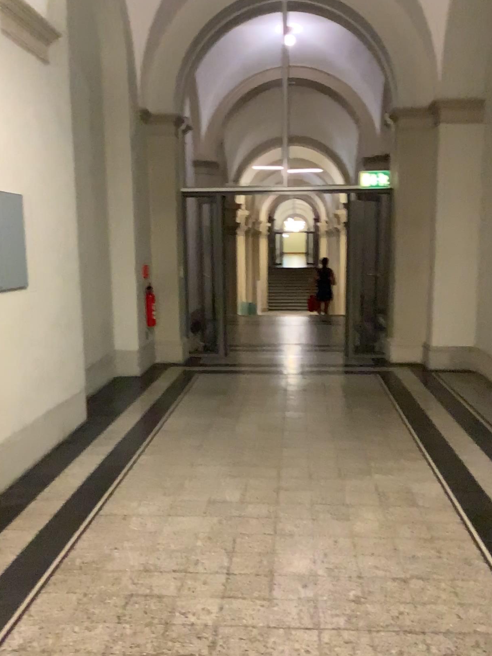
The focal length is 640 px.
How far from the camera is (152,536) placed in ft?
10.8

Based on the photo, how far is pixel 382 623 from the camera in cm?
253

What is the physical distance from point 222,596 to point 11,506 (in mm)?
1578

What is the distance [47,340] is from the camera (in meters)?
4.68

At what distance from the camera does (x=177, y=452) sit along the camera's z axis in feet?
15.1

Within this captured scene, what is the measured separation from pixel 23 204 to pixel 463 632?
11.5 feet

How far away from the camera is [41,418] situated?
4549mm

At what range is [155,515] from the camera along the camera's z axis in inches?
140

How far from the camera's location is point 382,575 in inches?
114

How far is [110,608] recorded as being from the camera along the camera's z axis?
266 centimetres

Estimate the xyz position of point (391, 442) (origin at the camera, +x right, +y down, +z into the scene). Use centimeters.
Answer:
(108, 86, 476)

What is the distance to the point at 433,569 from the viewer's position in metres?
2.93

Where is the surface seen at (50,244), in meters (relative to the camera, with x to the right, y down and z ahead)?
(-1.44, -0.62, 4.74)

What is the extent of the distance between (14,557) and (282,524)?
4.45ft

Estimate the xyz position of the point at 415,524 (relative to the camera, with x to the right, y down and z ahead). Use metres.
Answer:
(0.90, 1.04, 3.39)
